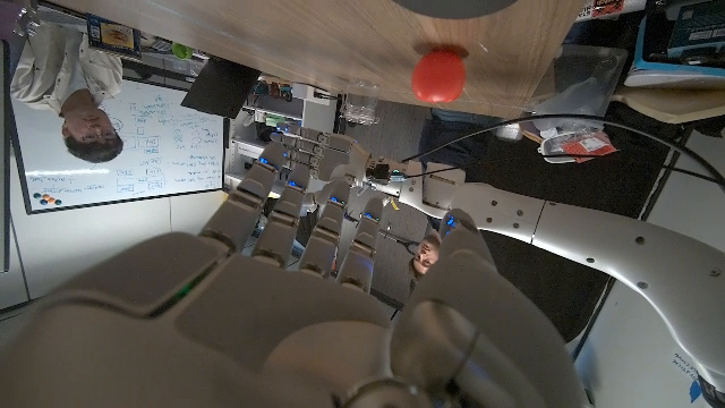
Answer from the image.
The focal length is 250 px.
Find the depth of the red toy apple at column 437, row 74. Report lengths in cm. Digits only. 28.2
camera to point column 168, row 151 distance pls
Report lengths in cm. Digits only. 191.2
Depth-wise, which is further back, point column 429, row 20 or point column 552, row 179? point column 552, row 179
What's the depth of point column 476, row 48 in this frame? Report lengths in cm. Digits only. 27.4
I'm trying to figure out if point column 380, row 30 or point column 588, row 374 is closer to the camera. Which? point column 380, row 30
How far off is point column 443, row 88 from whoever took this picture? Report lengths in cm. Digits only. 28.5
